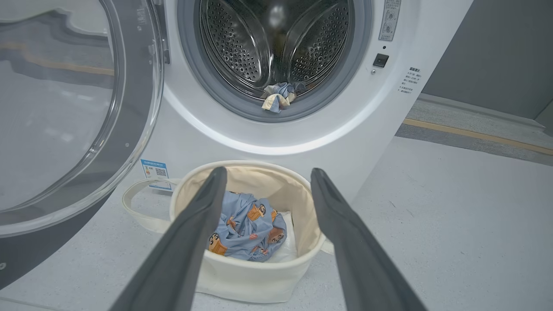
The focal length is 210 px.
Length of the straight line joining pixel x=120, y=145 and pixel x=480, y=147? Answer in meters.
1.732 meters.
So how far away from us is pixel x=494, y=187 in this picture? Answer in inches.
38.4 inches.
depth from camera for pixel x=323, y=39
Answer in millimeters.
406 millimeters.
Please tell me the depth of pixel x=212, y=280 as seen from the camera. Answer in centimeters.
38.7 centimeters.
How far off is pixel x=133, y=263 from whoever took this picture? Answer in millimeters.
474 millimeters.
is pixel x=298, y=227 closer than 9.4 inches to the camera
Nope.
